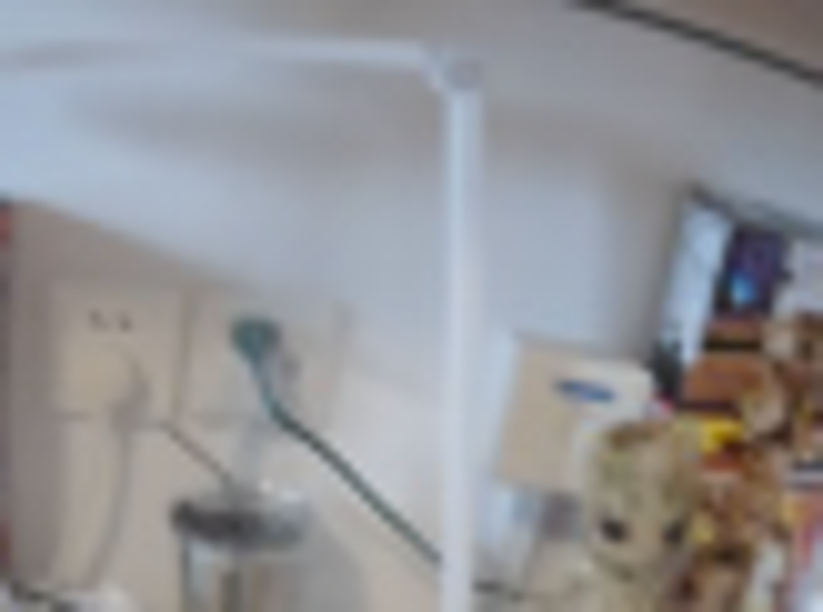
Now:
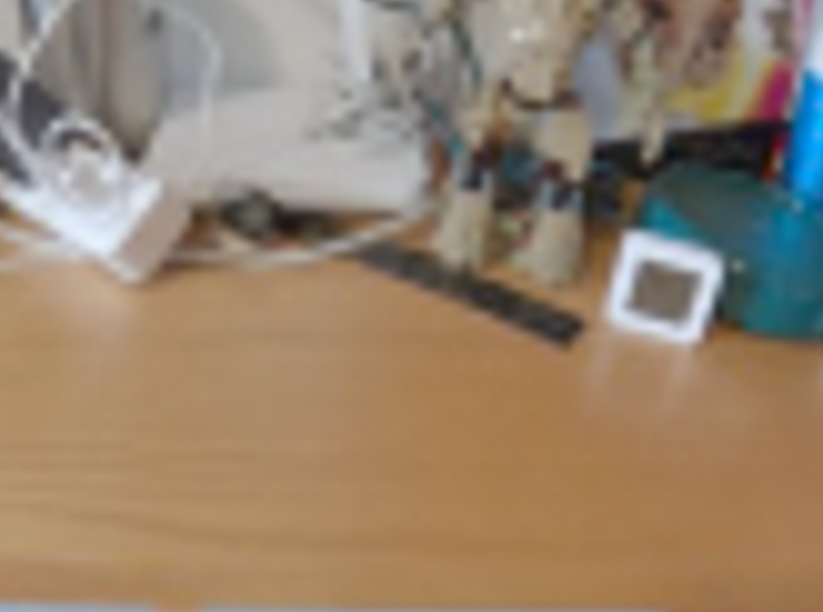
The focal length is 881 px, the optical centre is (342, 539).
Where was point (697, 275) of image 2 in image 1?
out of view
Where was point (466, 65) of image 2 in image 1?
out of view
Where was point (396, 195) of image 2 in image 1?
out of view
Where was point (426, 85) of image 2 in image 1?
out of view
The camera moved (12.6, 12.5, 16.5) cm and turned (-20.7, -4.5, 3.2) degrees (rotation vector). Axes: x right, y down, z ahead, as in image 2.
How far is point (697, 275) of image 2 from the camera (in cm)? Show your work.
Same point in image 1: out of view, so can't triangulate
Depth ≈ 41.3 cm
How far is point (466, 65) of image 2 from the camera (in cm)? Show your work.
Same point in image 1: out of view, so can't triangulate
Depth ≈ 45.0 cm
